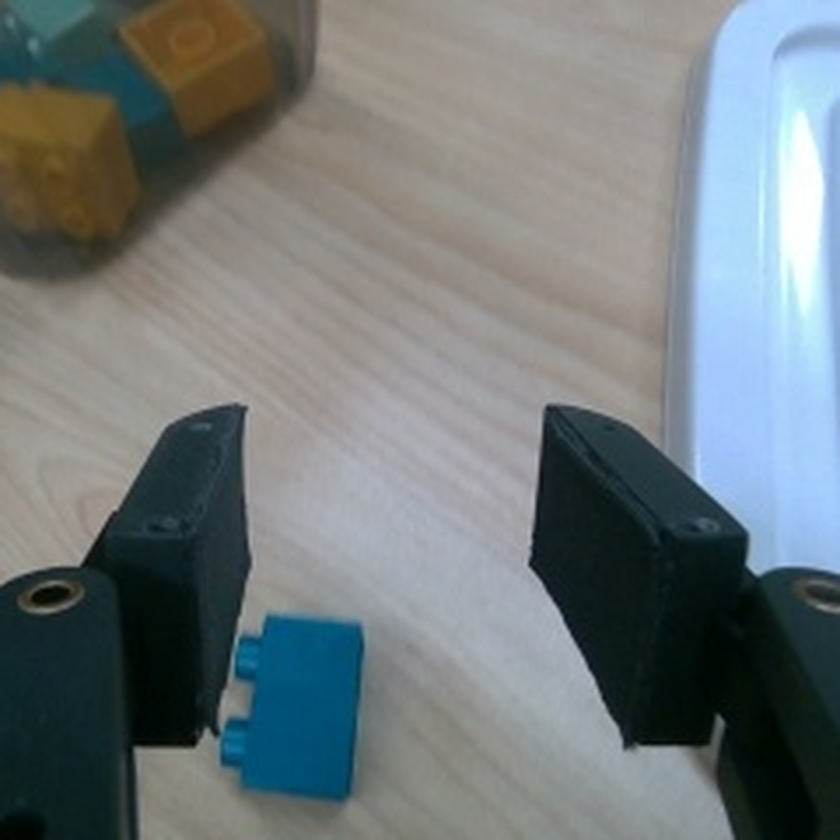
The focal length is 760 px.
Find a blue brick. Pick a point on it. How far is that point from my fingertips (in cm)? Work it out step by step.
Where the fingertips would meet: at (390, 463), depth ≈ 11.2 cm
Blue brick: at (302, 701), depth ≈ 14.0 cm
Ahead = object depth − fingertip depth = 14.0 − 11.2 = 2.8 cm
Right of the fingertips ≈ -1.4 cm
Down from the fingertips ≈ 4.5 cm
Straight-line distance = √(ahead² + right² + down²) = √(2.8² + (-1.4)² + 4.5²) = 5.5 cm
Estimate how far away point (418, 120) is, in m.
0.23
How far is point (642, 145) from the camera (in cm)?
21.9
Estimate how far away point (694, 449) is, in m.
0.16
